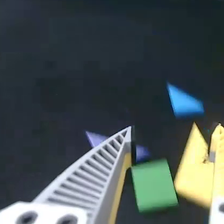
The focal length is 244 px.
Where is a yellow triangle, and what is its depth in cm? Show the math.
Position in the image: (195, 165)
Endpoints: (191, 201), (198, 128)
Apparent size = √((198 - 191)² + (201 - 128)²) = 73 px
Actual size ≈ 7.8 cm
Depth = focal length × actual size / apparent size = 244 × 7.8 / 73 = 26.1 cm
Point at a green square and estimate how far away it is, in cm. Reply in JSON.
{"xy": [153, 185], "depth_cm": 22.5}
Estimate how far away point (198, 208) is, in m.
0.225
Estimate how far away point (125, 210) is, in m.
0.221
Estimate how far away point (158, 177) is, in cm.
23.0
